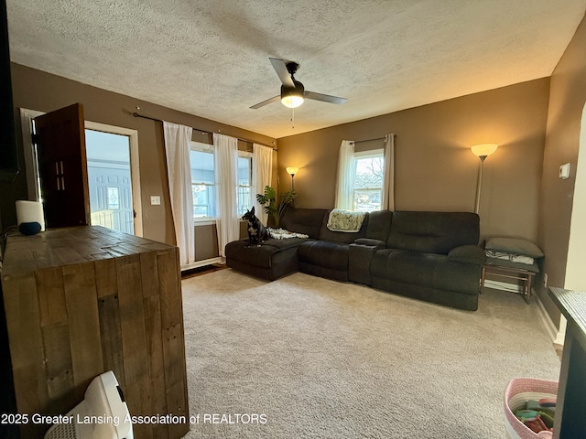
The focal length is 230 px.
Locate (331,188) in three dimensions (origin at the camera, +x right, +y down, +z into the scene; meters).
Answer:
(0.78, -0.62, 4.63)

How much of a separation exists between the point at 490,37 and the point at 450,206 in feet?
6.72

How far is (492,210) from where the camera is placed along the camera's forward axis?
3.07 metres

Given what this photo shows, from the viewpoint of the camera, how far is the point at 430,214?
3.24 m

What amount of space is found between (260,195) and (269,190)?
0.72 ft

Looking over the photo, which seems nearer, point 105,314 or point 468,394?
point 105,314

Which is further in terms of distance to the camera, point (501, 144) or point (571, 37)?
point (501, 144)

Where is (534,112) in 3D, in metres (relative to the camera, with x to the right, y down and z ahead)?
(2.88, -1.28, 2.74)

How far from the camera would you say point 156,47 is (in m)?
2.09

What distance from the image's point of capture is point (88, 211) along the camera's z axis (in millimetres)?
2129

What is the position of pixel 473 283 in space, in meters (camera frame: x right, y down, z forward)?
(1.87, 0.66, 2.38)

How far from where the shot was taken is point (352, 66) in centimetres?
244

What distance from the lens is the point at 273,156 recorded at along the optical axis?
17.6ft

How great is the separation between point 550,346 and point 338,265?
208cm

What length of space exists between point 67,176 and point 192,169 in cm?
205

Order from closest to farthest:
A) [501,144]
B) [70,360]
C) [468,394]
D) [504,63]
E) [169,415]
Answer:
1. [70,360]
2. [169,415]
3. [468,394]
4. [504,63]
5. [501,144]

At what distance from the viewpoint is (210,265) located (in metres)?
4.27

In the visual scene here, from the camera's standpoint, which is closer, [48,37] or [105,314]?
[105,314]

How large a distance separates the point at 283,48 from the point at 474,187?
3.01 m

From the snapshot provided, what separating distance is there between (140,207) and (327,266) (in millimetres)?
2867

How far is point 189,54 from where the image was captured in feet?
7.27

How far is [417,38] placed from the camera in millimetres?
1989

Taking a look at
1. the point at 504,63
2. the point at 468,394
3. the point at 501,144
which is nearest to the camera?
the point at 468,394
